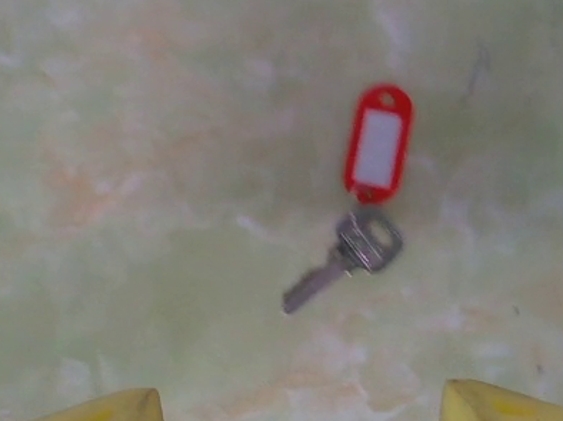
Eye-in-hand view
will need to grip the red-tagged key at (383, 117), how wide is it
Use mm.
22 millimeters
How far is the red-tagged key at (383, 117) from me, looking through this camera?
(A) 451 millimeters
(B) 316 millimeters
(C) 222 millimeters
C
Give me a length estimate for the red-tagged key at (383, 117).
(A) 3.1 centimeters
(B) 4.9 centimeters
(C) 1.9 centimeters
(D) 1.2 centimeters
B
